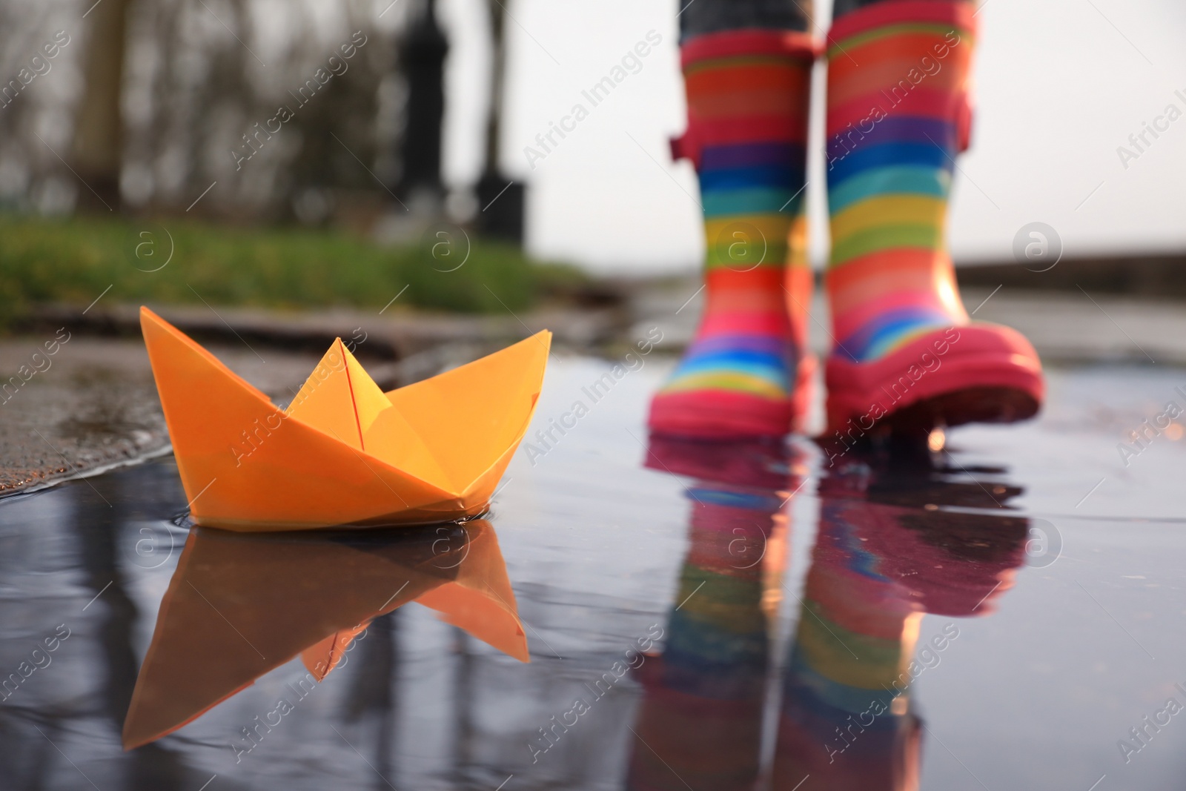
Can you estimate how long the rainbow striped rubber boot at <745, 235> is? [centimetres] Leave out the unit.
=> 24.1
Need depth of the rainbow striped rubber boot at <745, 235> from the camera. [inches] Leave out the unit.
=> 34.0
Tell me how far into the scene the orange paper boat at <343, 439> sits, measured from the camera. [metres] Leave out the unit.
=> 0.517
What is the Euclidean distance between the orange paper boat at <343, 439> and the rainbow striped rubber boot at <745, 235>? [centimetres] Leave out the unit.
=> 40.7
